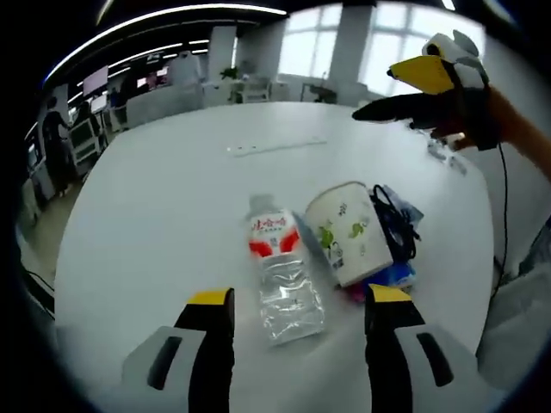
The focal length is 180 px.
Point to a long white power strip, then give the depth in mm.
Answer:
[275,146], 419 mm

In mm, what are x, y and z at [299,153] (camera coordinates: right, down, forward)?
(15, -134, 406)

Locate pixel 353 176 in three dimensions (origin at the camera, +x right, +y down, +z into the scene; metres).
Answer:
(0.127, -0.073, 0.362)

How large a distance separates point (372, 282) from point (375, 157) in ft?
1.369

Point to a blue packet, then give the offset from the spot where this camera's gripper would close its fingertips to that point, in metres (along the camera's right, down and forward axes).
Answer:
(399, 274), offset (0.114, 0.015, 0.035)

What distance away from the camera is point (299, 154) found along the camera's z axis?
0.403 m

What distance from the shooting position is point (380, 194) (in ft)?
0.995

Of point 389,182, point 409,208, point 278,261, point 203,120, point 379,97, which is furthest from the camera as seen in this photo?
point 379,97

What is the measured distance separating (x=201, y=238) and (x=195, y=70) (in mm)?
2577

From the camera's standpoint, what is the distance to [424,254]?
0.748 feet

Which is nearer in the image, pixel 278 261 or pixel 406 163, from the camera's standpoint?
pixel 278 261

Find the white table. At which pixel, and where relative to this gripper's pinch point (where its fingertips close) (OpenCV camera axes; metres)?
(172,189), offset (-0.204, -0.088, 0.139)

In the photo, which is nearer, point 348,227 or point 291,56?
point 348,227

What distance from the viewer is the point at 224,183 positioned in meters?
0.291

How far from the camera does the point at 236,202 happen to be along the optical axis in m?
0.261

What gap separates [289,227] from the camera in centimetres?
16.2

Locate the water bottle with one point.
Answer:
(283,274)

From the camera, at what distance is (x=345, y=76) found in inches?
87.55

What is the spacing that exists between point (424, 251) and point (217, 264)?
29.9 cm

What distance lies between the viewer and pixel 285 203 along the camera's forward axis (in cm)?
27.2

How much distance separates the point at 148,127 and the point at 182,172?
51.5 cm

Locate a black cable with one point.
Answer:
(394, 223)
